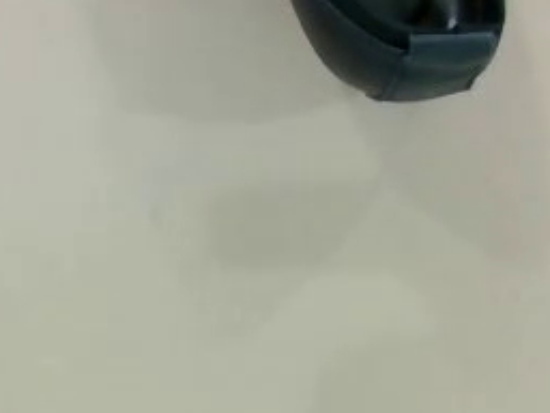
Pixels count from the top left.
camera depth of the point at column 190, row 140 ... 31.4 cm.
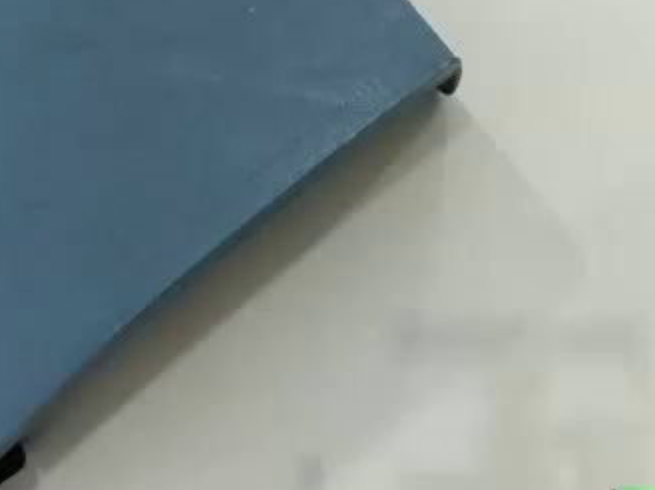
camera depth of the point at column 476, row 247 ... 24.5 cm.
